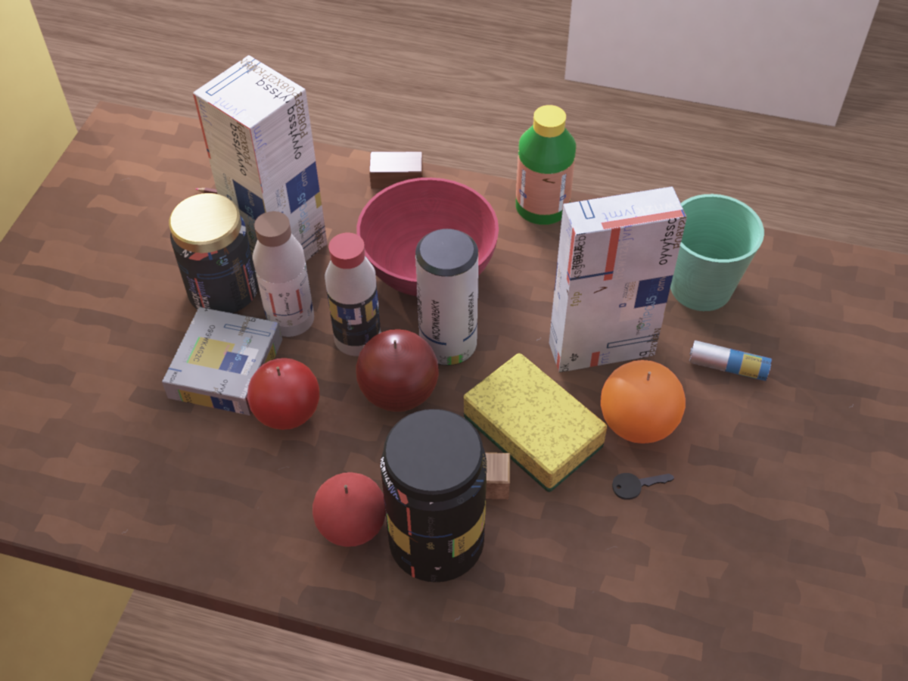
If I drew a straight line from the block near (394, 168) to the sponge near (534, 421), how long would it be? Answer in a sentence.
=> Measured point to point, the block near (394, 168) and the sponge near (534, 421) are 342 mm apart.
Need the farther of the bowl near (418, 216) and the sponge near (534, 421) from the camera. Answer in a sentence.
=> Seen from the camera, of the bowl near (418, 216) and the sponge near (534, 421) the further one is the bowl.
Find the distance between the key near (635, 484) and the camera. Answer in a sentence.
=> The image puts the key near (635, 484) at a depth of 942 mm.
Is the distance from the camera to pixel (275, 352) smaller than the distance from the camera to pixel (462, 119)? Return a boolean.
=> true
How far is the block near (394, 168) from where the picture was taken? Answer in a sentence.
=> The distance from the camera to the block near (394, 168) is 1144 mm.
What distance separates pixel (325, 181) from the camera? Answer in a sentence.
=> The estimated depth of pixel (325, 181) from the camera is 1168 mm.
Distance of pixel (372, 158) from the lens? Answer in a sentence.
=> The image puts pixel (372, 158) at a depth of 1153 mm.
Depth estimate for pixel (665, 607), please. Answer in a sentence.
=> Pixel (665, 607) is at a depth of 879 mm.
